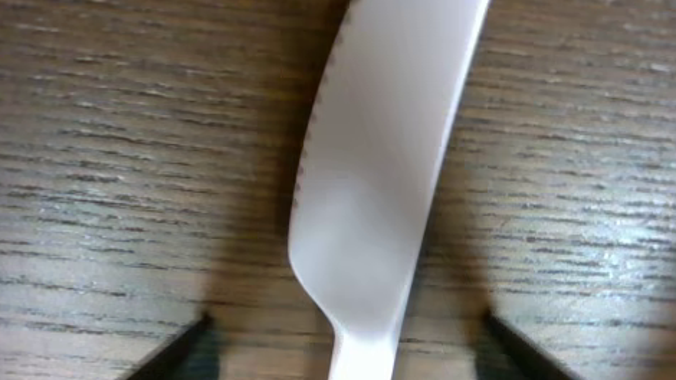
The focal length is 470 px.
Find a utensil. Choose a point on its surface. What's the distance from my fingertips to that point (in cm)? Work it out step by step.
Where the fingertips would meet: pixel (346, 342), depth ≈ 9.5 cm
Utensil: pixel (393, 81), depth ≈ 6.7 cm
Forward = object depth − fingertip depth = 6.7 − 9.5 = -2.8 cm
Right of the fingertips ≈ 0.7 cm
Down from the fingertips ≈ -4.7 cm
Total distance = √(forward² + right² + down²) = √((-2.8)² + 0.7² + (-4.7)²) = 5.5 cm
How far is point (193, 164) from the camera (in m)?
0.08
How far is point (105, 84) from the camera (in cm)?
6.9
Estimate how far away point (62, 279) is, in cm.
8.8
